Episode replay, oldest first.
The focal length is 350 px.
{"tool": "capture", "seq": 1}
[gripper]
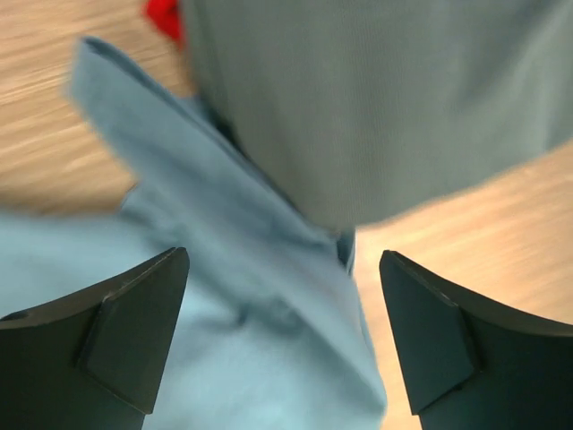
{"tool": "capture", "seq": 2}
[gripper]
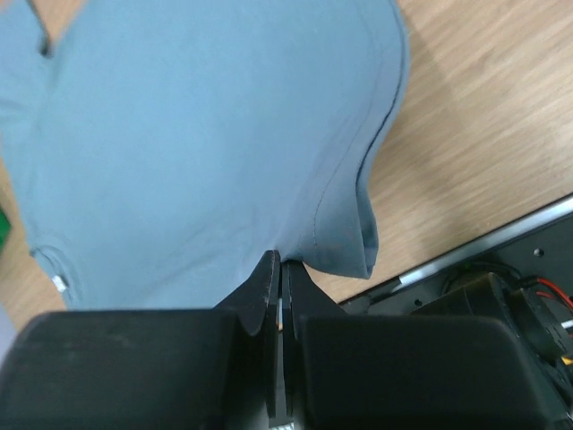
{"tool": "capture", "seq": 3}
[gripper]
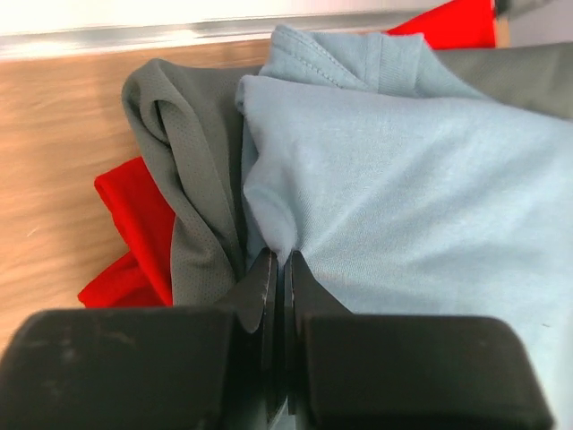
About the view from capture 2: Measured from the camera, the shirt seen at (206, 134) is 15.3 inches away.
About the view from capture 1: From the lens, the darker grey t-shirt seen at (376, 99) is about 6.7 inches away.
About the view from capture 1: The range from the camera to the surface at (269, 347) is 9.6 inches.
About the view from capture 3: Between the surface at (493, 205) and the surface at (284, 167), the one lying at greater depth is the surface at (493, 205).
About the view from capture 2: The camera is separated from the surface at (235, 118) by 14.4 inches.
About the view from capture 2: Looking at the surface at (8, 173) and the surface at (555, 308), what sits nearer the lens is the surface at (555, 308).
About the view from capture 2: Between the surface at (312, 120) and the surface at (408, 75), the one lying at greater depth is the surface at (312, 120).
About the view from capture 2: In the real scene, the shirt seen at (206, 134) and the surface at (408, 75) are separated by 8.6 inches, point to point.
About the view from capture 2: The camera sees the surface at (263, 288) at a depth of 3.8 inches.
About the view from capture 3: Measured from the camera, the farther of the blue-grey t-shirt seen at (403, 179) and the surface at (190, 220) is the blue-grey t-shirt seen at (403, 179).
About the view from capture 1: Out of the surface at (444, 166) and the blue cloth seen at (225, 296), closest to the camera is the surface at (444, 166).
